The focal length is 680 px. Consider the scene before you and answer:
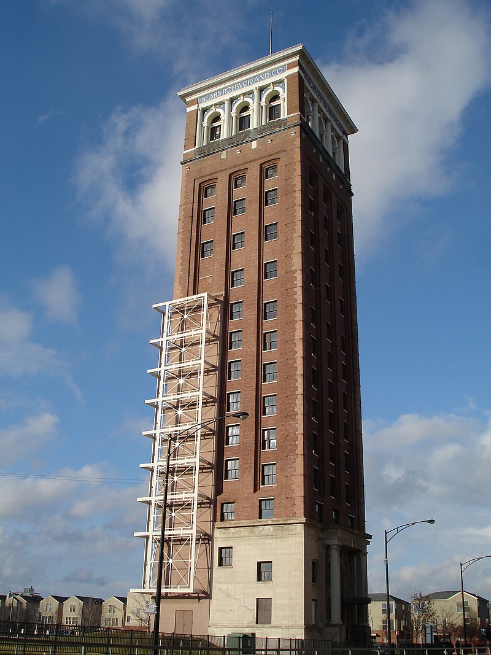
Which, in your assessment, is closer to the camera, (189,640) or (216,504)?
(189,640)

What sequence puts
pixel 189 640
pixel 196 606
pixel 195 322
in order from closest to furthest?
pixel 189 640
pixel 196 606
pixel 195 322

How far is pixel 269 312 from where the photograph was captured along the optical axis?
6300 centimetres

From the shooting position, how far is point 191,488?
57.9 meters

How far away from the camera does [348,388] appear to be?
6869 centimetres

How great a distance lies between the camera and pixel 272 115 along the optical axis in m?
74.2

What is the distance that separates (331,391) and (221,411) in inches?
442

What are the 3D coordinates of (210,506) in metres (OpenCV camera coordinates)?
(-2.92, 15.03, 57.31)

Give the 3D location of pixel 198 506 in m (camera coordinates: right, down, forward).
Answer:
(-3.98, 15.18, 57.69)

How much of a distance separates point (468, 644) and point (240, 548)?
101 ft

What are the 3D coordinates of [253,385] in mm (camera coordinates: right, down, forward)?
(674, 5072, 59875)

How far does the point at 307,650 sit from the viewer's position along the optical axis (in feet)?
122

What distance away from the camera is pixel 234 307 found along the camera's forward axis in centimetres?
6500

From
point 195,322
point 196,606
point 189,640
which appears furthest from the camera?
point 195,322

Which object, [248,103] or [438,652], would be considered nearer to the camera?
[438,652]

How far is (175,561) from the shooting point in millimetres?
56062

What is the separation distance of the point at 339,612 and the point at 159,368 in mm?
26306

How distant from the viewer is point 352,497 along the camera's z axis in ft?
213

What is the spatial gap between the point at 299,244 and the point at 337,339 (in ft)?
35.2

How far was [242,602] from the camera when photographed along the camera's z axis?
2078 inches

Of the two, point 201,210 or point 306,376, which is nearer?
point 306,376

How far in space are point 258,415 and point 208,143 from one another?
107 feet

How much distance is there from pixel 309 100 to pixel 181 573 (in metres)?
51.7
